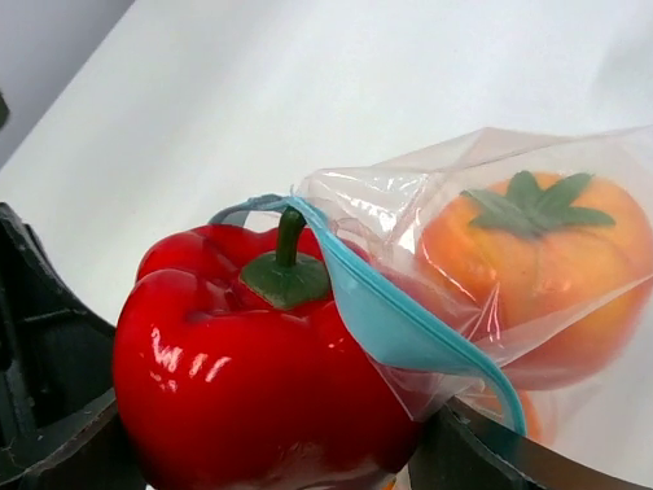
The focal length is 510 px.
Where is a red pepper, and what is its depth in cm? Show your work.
Pixel: (266, 428)
Opposite edges: (134, 447), (345, 329)
Apparent size = √((345 - 134)² + (447 - 329)²) = 242 px
True size ≈ 4.9 cm
Depth = focal length × true size / apparent size = 510 × 4.9 / 242 = 10.3 cm
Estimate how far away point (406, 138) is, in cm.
38.6
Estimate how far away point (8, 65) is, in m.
0.658
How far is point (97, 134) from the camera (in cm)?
57.3
